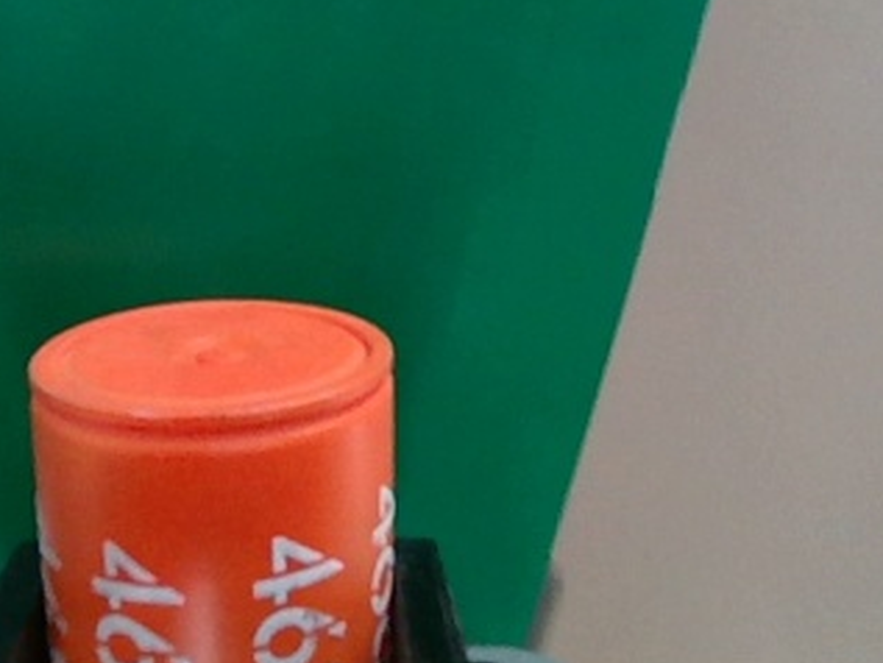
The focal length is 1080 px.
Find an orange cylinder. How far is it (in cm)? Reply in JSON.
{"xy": [210, 435], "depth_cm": 11.3}
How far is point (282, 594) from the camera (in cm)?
11.7
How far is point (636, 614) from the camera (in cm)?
29.9
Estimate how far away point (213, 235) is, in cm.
17.6
